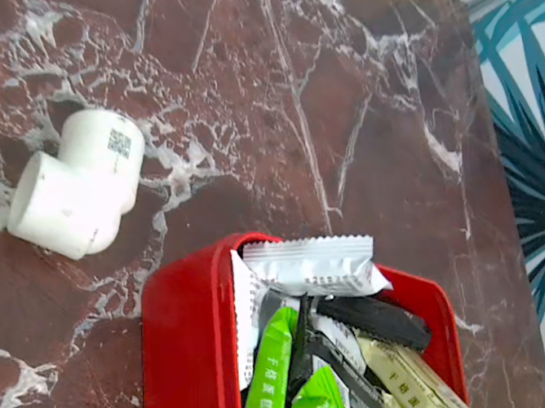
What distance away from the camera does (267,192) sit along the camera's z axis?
357 millimetres

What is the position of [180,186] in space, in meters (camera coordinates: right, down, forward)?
(-0.052, -0.008, 0.302)

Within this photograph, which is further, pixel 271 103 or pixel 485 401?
pixel 485 401

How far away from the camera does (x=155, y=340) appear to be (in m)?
0.243

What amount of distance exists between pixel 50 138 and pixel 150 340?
10.1cm

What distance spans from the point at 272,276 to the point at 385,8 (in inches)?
14.81

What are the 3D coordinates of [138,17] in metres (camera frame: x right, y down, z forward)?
(-0.078, -0.097, 0.317)

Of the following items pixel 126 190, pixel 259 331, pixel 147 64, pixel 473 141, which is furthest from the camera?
pixel 473 141

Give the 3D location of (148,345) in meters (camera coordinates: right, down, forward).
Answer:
(-0.057, 0.062, 0.245)

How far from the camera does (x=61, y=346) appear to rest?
21.7 cm

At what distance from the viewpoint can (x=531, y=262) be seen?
0.694 metres

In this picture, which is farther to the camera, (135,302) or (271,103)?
(271,103)

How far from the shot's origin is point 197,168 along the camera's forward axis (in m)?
0.316

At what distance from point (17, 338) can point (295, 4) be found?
1.078 ft

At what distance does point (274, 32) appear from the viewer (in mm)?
416

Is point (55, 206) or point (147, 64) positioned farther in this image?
point (147, 64)

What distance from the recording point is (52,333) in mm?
216

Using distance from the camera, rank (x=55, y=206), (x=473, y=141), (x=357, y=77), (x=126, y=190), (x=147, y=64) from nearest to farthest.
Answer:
1. (x=55, y=206)
2. (x=126, y=190)
3. (x=147, y=64)
4. (x=357, y=77)
5. (x=473, y=141)

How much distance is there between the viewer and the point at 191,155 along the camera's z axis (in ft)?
1.037

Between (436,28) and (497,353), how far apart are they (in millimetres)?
309

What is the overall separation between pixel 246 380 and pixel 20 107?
153 millimetres

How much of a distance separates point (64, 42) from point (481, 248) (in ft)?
1.409

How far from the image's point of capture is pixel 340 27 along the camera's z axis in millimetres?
492
